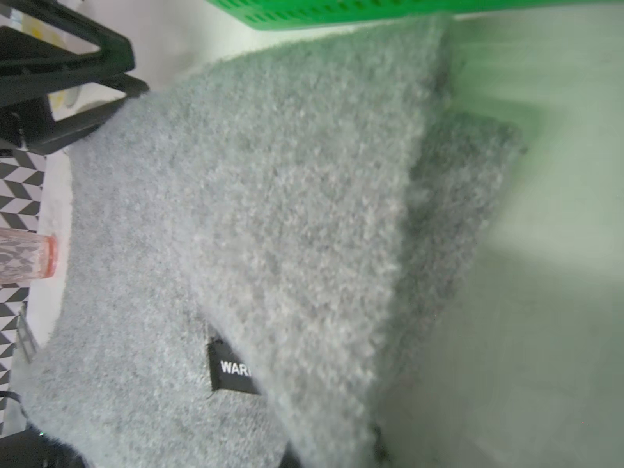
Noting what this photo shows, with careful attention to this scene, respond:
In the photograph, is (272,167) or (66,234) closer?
(272,167)

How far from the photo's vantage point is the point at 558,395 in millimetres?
75

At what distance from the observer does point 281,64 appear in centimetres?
9.5

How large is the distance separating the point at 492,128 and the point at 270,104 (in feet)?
0.23

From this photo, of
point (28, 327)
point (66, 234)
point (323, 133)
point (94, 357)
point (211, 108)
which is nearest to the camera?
point (323, 133)

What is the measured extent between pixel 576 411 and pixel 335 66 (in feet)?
0.38

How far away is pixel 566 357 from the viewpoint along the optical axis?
7.5 cm

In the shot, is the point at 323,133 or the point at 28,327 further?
the point at 28,327

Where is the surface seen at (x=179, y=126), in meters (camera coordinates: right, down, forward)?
(-0.068, -0.051, 0.134)

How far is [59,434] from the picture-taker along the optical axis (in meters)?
0.20

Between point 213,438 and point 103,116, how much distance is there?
19.6 cm

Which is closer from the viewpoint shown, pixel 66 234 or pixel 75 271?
pixel 75 271

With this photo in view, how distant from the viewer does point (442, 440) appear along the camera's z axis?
0.09 meters

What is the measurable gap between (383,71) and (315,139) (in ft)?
0.09

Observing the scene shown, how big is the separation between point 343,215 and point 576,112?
0.07 metres

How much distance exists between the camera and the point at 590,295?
0.07 metres

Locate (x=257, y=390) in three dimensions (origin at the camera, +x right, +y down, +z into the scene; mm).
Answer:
(-24, 64, 113)

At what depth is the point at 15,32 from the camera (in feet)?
0.42

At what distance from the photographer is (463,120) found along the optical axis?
0.08 m

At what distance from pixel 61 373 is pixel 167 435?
147mm

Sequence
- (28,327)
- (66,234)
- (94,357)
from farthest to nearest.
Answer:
(28,327) > (66,234) > (94,357)

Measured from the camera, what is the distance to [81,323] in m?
0.20

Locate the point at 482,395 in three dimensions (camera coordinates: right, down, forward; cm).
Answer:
(5.5, 4.9, 8.5)
